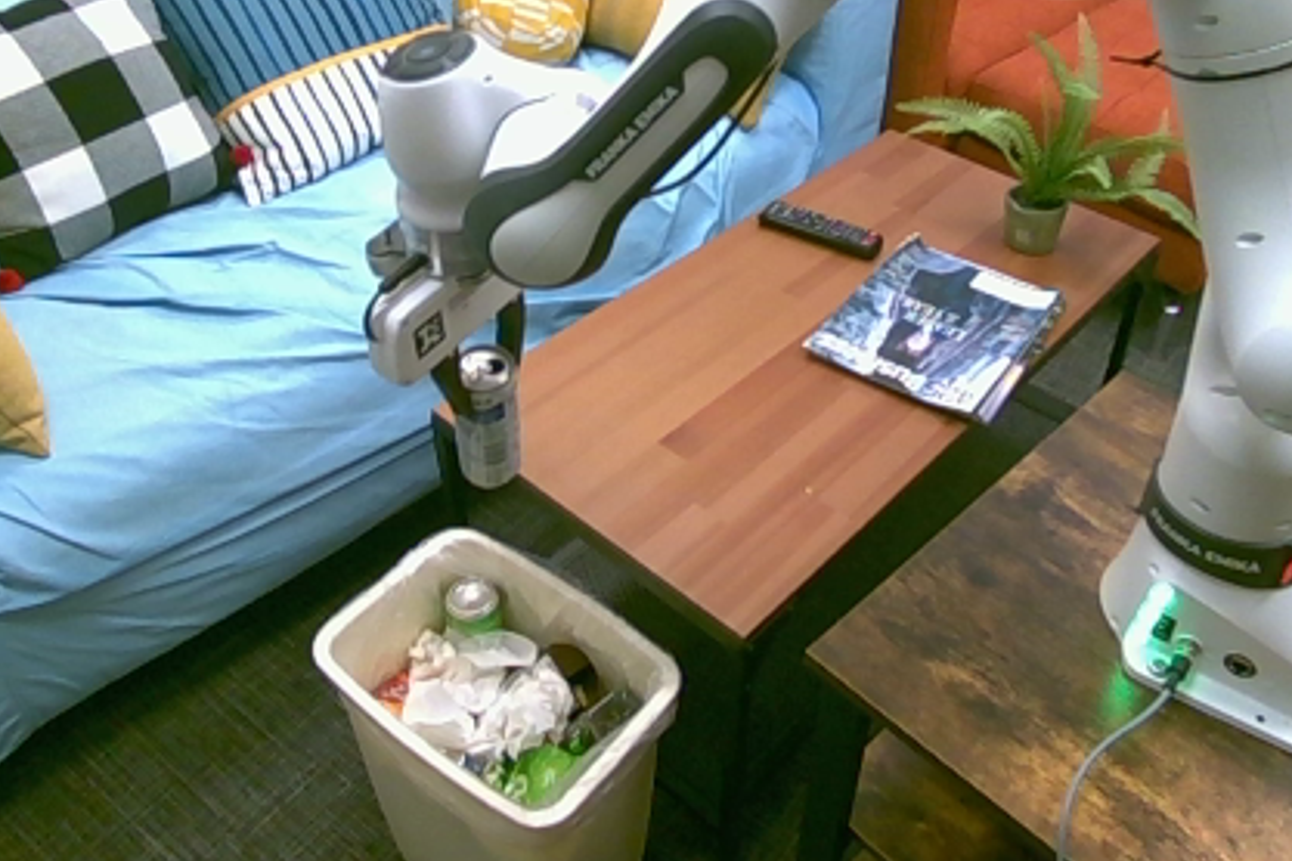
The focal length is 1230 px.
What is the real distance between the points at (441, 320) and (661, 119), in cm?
29.5
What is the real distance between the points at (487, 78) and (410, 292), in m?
0.185
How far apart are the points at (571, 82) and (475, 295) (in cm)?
20.7
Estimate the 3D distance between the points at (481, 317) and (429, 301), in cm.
7.5
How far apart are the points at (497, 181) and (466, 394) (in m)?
0.293
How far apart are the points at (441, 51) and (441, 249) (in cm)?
15.3
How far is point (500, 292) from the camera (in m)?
1.023
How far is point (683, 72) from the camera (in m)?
0.757
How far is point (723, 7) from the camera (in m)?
0.745
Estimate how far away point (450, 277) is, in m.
0.949
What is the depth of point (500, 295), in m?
1.025
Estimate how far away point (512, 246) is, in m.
0.815
